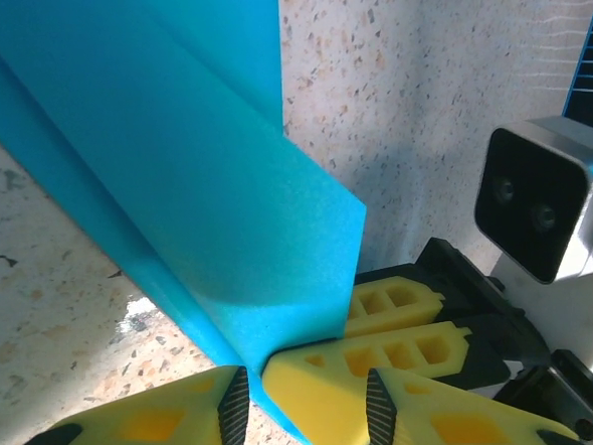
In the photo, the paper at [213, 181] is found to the left of the gripper.
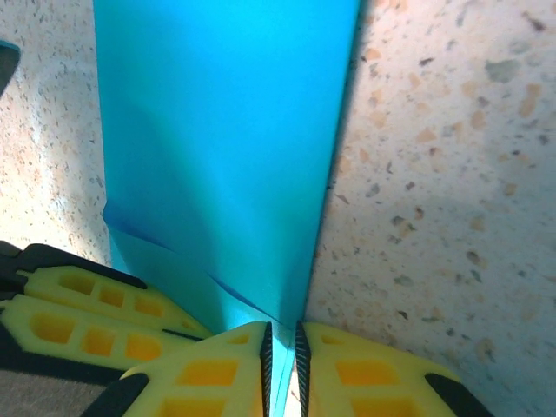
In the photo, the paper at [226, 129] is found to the left of the gripper.
